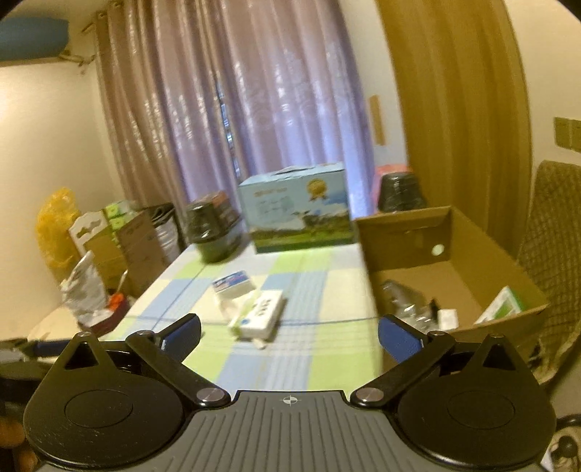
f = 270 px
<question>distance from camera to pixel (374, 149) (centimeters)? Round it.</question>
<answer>The depth is 133 cm.</answer>
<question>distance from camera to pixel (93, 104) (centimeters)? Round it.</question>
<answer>The depth is 156 cm.</answer>
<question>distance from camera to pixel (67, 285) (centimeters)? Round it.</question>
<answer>The depth is 97 cm.</answer>
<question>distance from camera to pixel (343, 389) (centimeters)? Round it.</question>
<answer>The depth is 34 cm.</answer>
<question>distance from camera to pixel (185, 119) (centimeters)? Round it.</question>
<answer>The depth is 155 cm.</answer>
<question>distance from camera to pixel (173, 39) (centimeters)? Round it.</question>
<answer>The depth is 130 cm.</answer>
